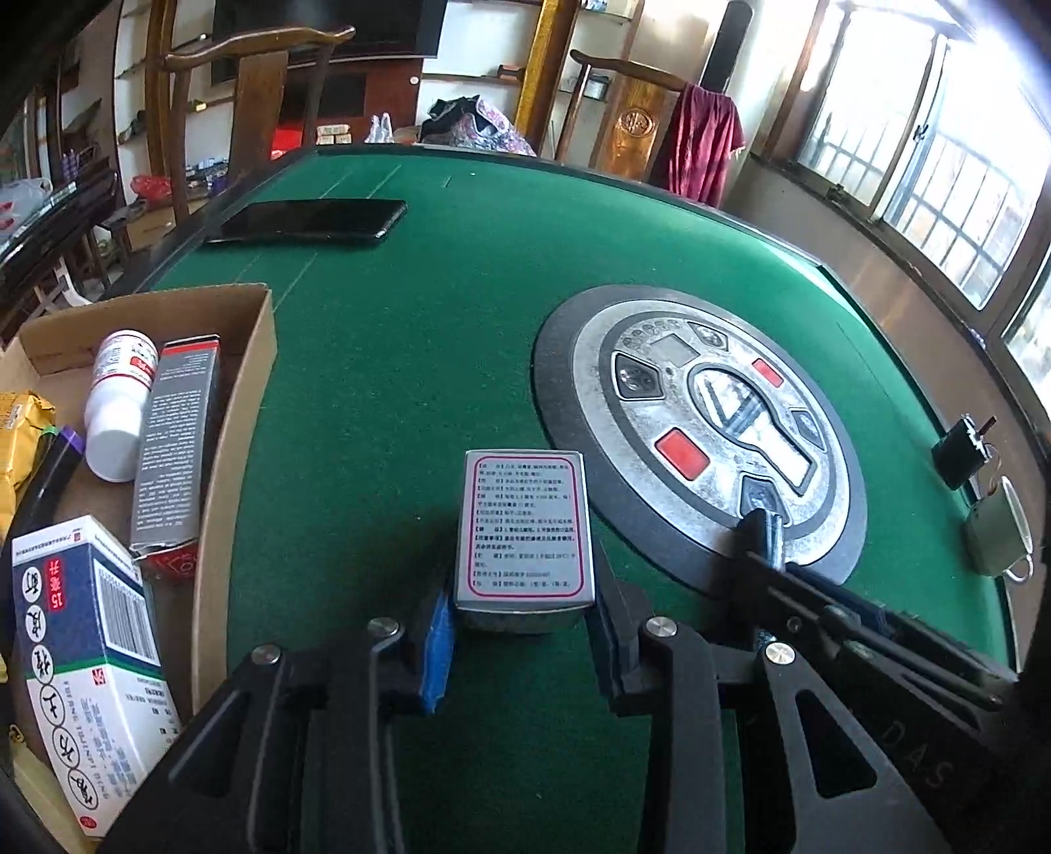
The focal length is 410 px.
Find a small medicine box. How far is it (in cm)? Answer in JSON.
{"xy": [526, 529], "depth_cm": 10.1}
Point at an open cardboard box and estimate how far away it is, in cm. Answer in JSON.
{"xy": [230, 421], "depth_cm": 10.2}
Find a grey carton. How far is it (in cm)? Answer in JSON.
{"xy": [175, 447], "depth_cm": 9.3}
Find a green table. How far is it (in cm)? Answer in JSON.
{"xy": [408, 368], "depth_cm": 17.3}
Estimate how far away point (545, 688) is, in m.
0.106
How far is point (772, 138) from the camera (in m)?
1.191
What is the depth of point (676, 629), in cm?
7.3
